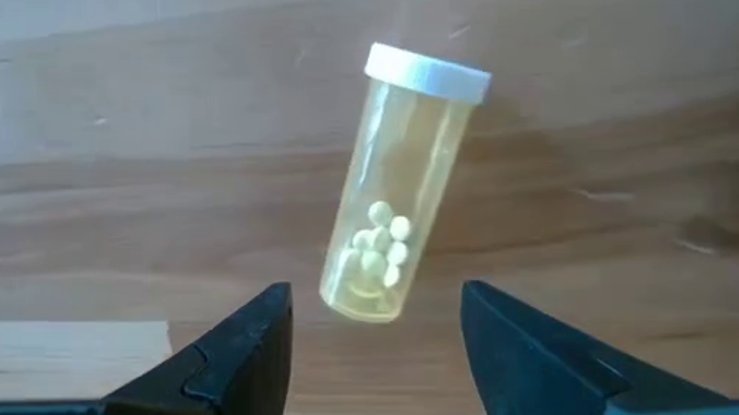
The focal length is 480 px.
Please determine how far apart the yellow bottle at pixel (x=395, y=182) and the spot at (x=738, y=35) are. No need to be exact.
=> 3 inches
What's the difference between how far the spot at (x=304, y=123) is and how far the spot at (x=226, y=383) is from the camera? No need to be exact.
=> 3 inches
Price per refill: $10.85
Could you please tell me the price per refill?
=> $10.85 per refill
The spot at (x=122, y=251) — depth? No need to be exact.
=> 6 inches
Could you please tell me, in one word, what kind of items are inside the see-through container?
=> Pills
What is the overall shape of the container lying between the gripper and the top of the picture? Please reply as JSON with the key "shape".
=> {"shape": "cylindrical"}
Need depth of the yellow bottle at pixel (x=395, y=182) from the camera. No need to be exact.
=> 5 inches
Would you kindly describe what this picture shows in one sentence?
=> A translucent yellowish pill bottle with a white cap and some pale tablets inside lies on a wooden surface, with two dark gripper fingers reaching in from the bottom of the view.
